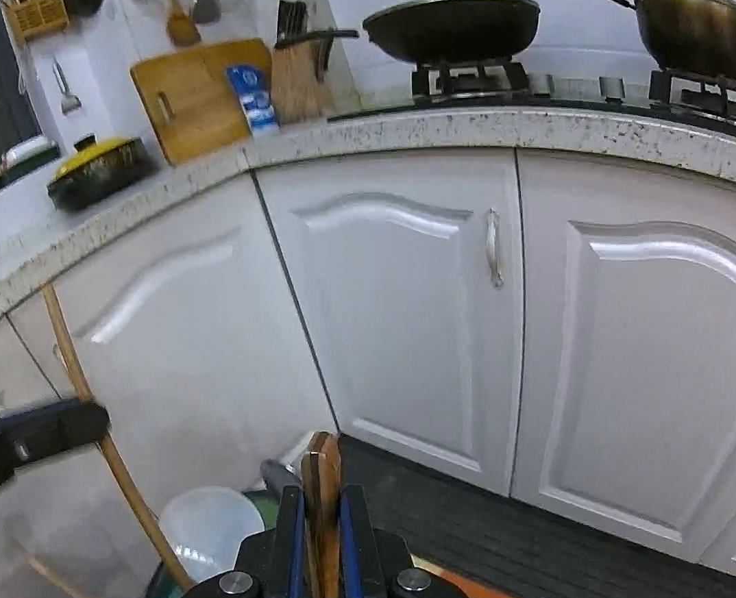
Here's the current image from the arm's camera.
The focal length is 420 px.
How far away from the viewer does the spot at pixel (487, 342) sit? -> About 61.8 cm from the camera.
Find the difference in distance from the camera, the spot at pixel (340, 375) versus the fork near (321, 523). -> I'd say 78.4 cm.
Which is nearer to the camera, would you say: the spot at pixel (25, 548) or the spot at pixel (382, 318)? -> Going with the spot at pixel (25, 548).
